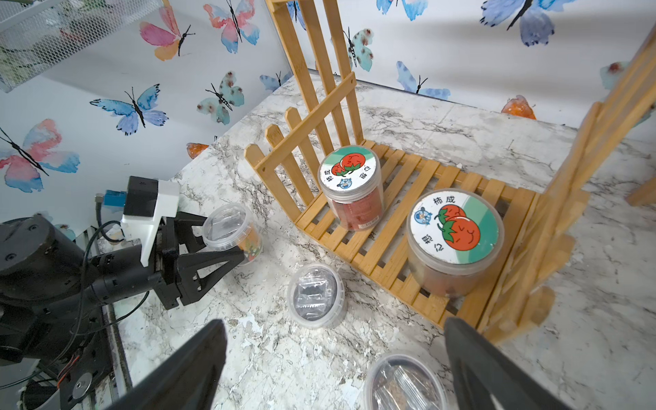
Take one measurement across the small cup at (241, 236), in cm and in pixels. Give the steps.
Actual span ≈ 8.6 cm
Opposite edges: (208, 216), (262, 250)
Apparent span = √((262 - 208)² + (250 - 216)²) = 64 px
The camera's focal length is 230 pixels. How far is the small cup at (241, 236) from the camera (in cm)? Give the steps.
Distance = focal length × actual span / apparent span = 230 × 8.6 / 64 = 30.9 cm
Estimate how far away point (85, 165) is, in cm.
53.5
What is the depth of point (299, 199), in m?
0.443
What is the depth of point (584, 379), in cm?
21.7
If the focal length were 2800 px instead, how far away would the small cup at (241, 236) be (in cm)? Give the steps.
Distance = focal length × actual span / apparent span = 2800 × 8.6 / 64 = 376.2 cm
